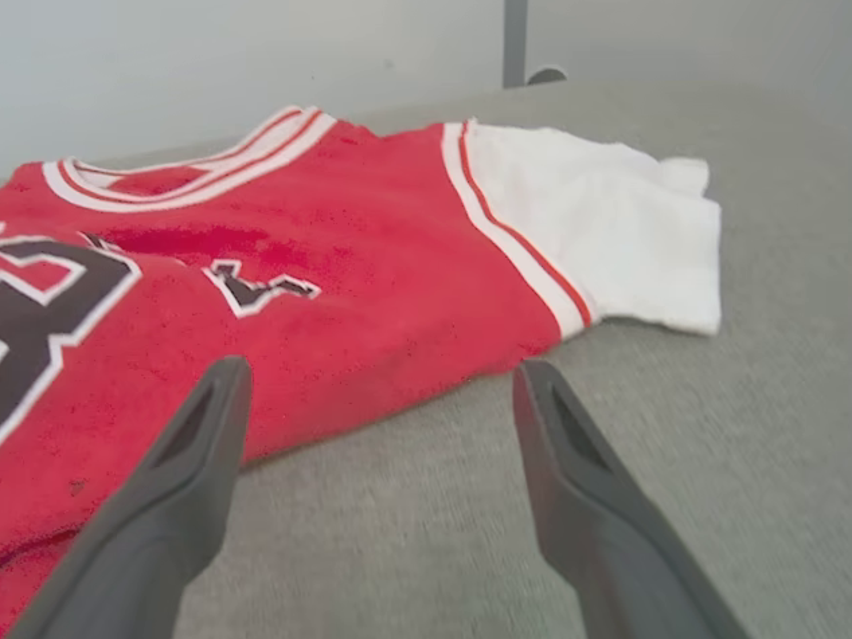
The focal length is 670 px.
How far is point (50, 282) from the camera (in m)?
0.183
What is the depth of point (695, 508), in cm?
20.2
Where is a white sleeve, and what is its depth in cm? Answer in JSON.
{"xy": [610, 211], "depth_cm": 26.5}
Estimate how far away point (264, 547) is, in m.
0.203
